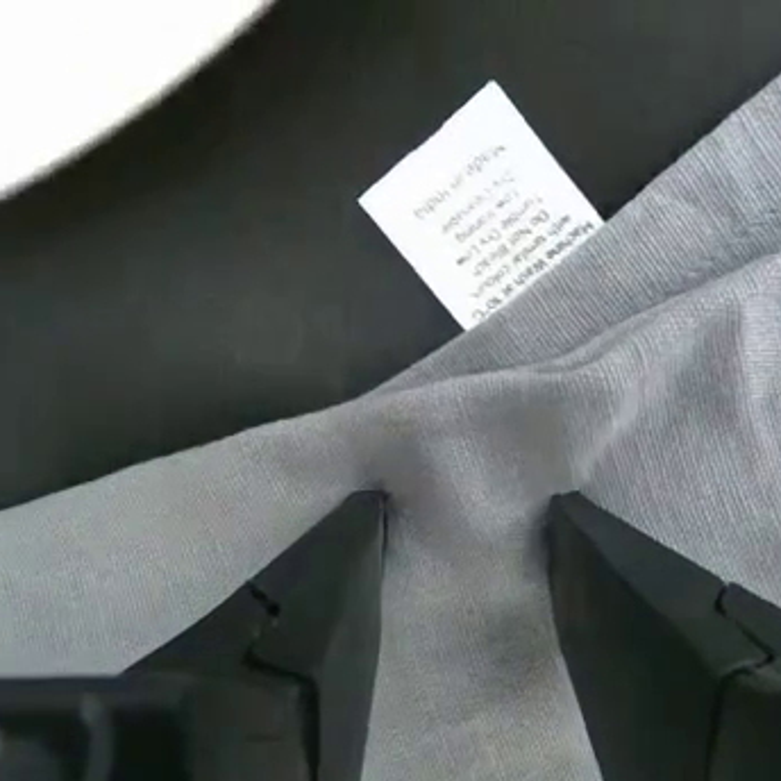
Tell me the distance from the viewpoint to the napkin near (779, 366).
A. 9.9 centimetres
B. 6.3 centimetres
C. 15.5 centimetres
D. 24.1 centimetres
A.
I need the width of the white label near (484, 207).
A. 3.8 centimetres
B. 6.1 centimetres
C. 2.4 centimetres
C.
i need the depth for the white label near (484, 207)
A. 36.7 centimetres
B. 15.6 centimetres
C. 10.1 centimetres
D. 23.9 centimetres
C.
